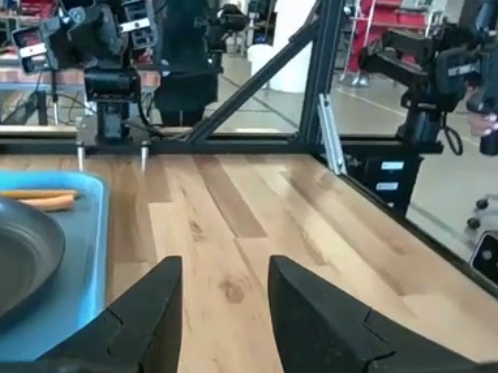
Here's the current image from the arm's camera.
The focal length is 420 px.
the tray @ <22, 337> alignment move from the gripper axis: 142 millimeters left and 153 millimeters down
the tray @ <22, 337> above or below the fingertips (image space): below
